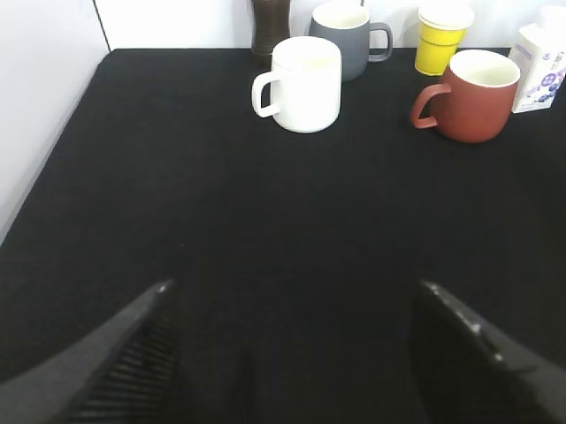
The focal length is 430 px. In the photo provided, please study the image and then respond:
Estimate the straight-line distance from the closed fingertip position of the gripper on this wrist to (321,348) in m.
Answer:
0.236

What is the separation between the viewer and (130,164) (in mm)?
488

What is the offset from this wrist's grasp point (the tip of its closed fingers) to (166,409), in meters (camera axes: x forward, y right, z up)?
(0.193, -0.086, -0.116)

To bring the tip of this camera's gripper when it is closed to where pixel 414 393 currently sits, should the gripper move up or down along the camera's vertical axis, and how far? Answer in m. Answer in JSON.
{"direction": "down", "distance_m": 0.107}

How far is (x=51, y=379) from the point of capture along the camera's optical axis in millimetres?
73

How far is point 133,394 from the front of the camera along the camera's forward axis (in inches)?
3.54

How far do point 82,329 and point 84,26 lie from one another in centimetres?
45.2

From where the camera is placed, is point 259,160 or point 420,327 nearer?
point 420,327

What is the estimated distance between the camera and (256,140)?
1.692ft

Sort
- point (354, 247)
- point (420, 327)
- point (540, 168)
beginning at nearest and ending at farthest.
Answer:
point (420, 327) < point (354, 247) < point (540, 168)

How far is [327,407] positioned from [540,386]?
0.885 feet

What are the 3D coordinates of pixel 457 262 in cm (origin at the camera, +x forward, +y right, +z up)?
(39.5, 15.7, -5.9)

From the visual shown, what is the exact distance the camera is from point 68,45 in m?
0.580

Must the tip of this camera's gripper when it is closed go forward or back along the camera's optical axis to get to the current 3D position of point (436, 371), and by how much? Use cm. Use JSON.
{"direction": "back", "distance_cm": 2.0}

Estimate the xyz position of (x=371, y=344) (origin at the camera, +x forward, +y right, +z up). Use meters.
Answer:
(0.342, 0.069, -0.116)

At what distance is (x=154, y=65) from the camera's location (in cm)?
63.4

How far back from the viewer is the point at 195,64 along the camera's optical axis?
2.084 feet

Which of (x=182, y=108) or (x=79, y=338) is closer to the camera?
(x=79, y=338)

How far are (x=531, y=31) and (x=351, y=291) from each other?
395mm

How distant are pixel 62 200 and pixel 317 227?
0.864ft

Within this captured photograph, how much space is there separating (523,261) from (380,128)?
22.0cm

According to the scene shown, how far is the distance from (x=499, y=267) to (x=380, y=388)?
0.528 ft

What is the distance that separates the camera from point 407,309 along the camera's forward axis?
1.189 feet

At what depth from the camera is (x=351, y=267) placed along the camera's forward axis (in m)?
0.391

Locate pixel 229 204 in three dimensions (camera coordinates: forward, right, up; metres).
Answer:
(0.444, -0.055, -0.008)

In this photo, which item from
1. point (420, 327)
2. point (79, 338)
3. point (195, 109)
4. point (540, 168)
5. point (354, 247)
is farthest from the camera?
point (195, 109)

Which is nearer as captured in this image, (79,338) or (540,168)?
(79,338)
